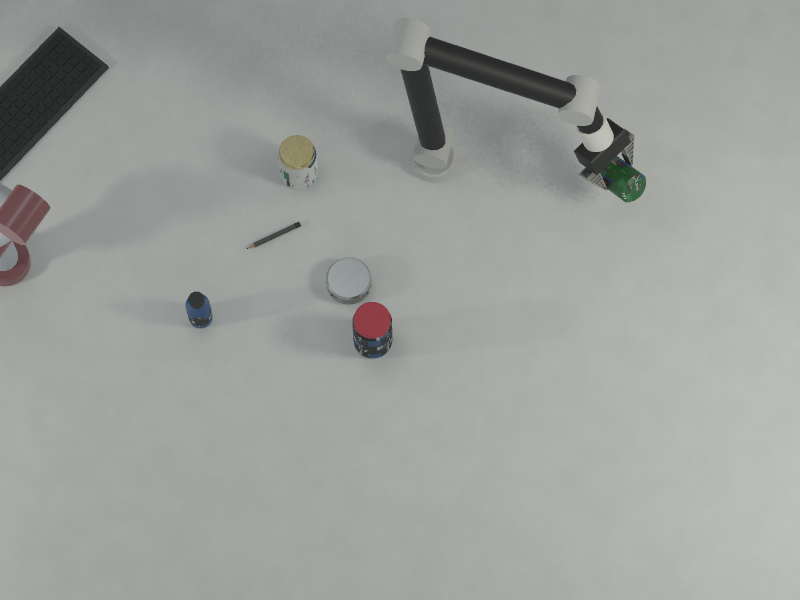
> depth from camera for point [642, 257]
4.51 m.
> What's the distance from my viewpoint to the bottle at [199, 310]?
4.38 m.
> How far is point [289, 226] from me, looking through this camera?
4.52 m.
> Tell me the distance from the viewpoint to the jar at [623, 180].
4.36 m.
> Along the viewing direction, how far away is point [21, 204]?
4.06 m.
